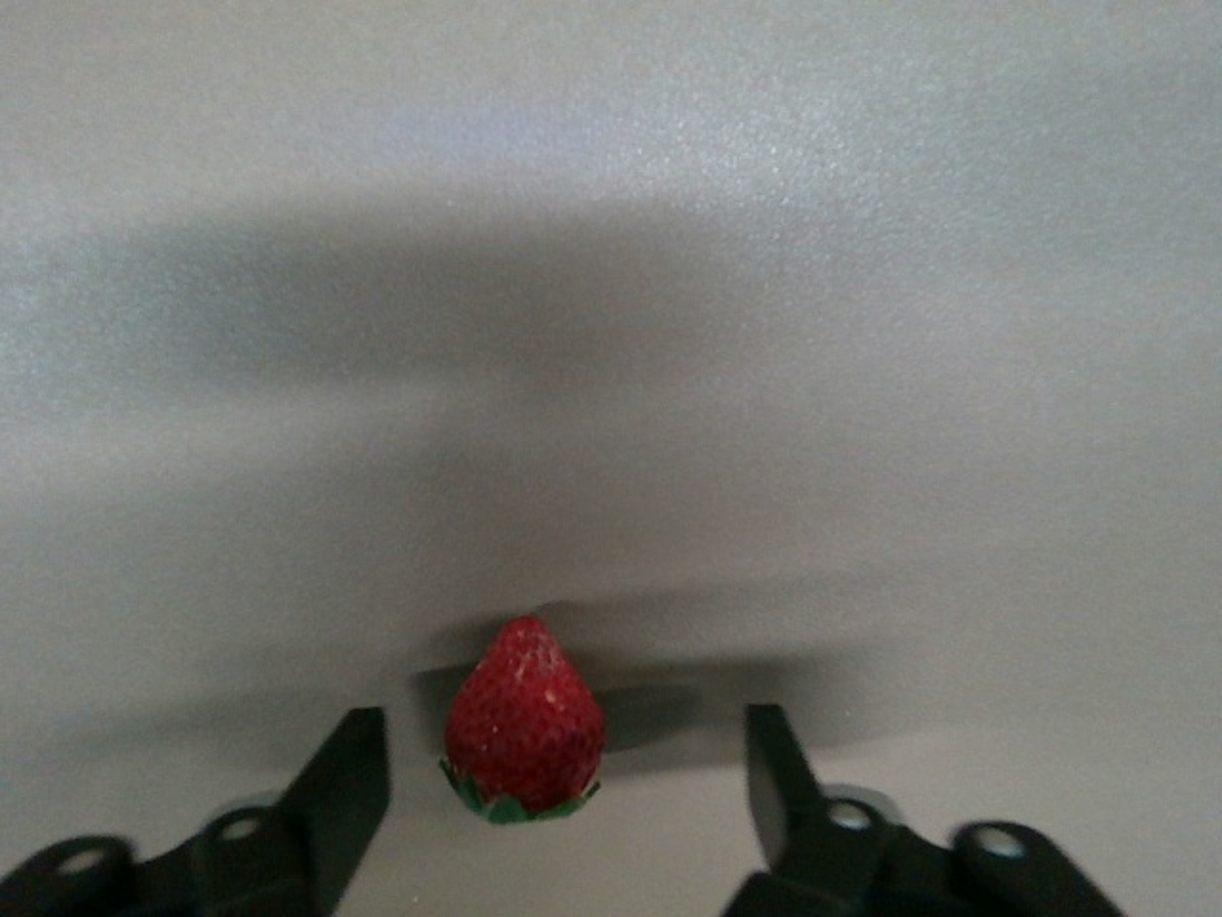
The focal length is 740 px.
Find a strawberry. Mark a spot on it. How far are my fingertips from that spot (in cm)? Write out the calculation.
Where the fingertips would meet: pixel (567, 730), depth ≈ 16.4 cm
Strawberry: pixel (526, 719), depth ≈ 13.6 cm
Forward = object depth − fingertip depth = 13.6 − 16.4 = -2.8 cm
Right of the fingertips ≈ -0.6 cm
Down from the fingertips ≈ -1.2 cm
Distance = √(forward² + right² + down²) = √((-2.8)² + (-0.6)² + (-1.2)²) = 3.1 cm
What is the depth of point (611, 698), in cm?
16.0
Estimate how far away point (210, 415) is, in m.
0.140
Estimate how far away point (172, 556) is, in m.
0.148
